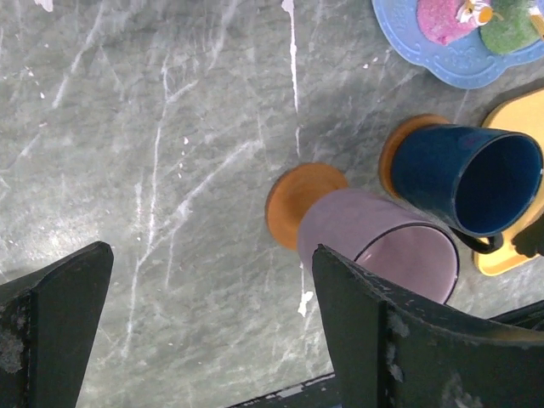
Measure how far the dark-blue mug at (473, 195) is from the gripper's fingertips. About 30.8 cm.
